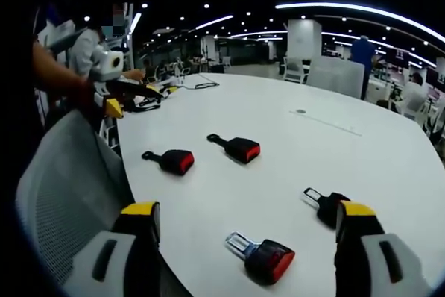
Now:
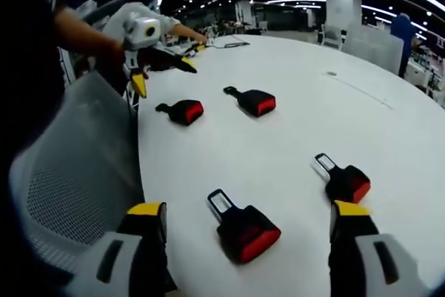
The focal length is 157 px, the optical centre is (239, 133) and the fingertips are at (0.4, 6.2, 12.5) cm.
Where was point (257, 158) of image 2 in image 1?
[255, 200]
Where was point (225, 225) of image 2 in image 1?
[249, 259]
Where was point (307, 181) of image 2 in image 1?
[300, 212]
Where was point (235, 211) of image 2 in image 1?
[254, 247]
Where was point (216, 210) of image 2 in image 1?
[237, 249]
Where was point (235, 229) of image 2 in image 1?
[260, 260]
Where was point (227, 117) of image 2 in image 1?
[217, 165]
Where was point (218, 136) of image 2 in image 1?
[215, 184]
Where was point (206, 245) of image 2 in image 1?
[235, 279]
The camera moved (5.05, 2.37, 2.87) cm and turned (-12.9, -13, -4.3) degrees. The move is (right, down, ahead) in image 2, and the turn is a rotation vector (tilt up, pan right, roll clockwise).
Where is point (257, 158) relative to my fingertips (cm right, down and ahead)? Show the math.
Match in image 1: (255, 200)
Lens distortion: small
Corrected for the turn = (255, 200) rotated by (12.9, 13, 4.3) degrees = (286, 165)
Parallax in x = 286 − 257 = 29 px
Pixels from centre = 286 − 239 = 47 px
Depth = (focal length × move right − pixels from centre × move ahead) / parallax = (157 × 5.05 − 47 × 2.87) / 29 = (792.85 − 134.89) / 29 = 657.96 / 29 = 22.7 cm
Right of the camera = (x − centre x) × depth / focal length = (257 − 239) × 22.7 / 157 = 2.6 cm
Down from the camera = (y − centre y) × depth / focal length = (158 − 133) × 22.7 / 157 = 3.6 cm
Offset = (right, down, depth) − fingertips = (2.6, 3.6, 22.7) − (0.4, 6.2, 12.5) = (2.2, -2.6, 10.2) cm
Would the fingertips close on that exact spot? no
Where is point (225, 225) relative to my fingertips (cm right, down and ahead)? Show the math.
Match in image 1: (249, 259)
Lens distortion: large, but it mostly cancels out here
Corrected for the turn = (249, 259) rotated by (12.9, 13, 4.3) degrees = (275, 213)
Parallax in x = 275 − 225 = 50 px
Pixels from centre = 275 − 239 = 36 px
Depth = (focal length × move right − pixels from centre × move ahead) / parallax = (157 × 5.05 − 36 × 2.87) / 50 = (792.85 − 103.32) / 50 = 689.53 / 50 = 13.8 cm
Right of the camera ≈ -1.4 cm
Down from the camera ≈ 9.2 cm
Offset = (right, down, depth) − fingertips = (-1.4, 9.2, 13.8) − (0.4, 6.2, 12.5) = (-1.8, 3.0, 1.3) cm
Would the fingertips close on that exact spot? no
